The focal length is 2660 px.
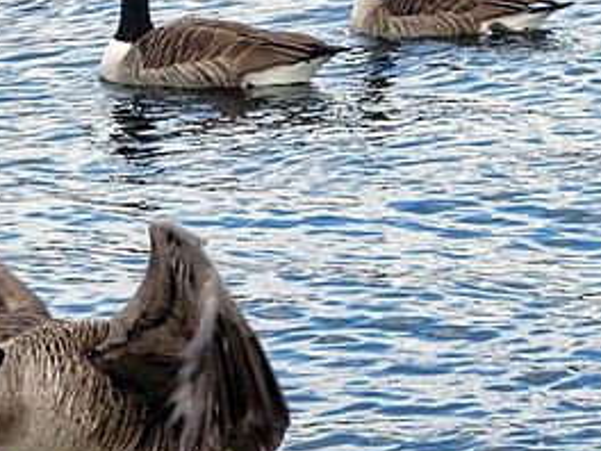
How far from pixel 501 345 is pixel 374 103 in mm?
6482

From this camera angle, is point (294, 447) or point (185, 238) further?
point (294, 447)

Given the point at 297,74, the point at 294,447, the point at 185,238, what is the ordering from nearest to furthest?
the point at 185,238, the point at 294,447, the point at 297,74

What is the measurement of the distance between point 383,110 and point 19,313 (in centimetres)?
1106

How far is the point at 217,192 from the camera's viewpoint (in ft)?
54.4

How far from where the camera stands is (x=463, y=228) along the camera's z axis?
1529cm

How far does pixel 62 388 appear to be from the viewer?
7700 mm

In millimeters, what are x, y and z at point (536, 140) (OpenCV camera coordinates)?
(1534, -556, 17389)

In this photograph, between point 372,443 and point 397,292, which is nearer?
point 372,443

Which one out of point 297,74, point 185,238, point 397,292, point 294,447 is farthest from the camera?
point 297,74

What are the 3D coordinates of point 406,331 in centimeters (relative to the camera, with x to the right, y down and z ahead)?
(54, 54, 1348)

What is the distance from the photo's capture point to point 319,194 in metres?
16.4

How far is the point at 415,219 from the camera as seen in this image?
1557 centimetres

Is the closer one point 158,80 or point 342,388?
point 342,388

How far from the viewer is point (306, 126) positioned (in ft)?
61.9

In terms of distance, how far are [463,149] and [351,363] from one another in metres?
4.51

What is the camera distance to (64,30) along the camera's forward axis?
75.0ft

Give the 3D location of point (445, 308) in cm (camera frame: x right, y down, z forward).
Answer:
(75, 43, 1378)

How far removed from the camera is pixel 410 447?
11737 millimetres

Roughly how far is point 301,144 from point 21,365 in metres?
10.6

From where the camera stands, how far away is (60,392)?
7699 millimetres

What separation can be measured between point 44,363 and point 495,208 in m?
8.20

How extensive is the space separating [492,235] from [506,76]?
5012mm
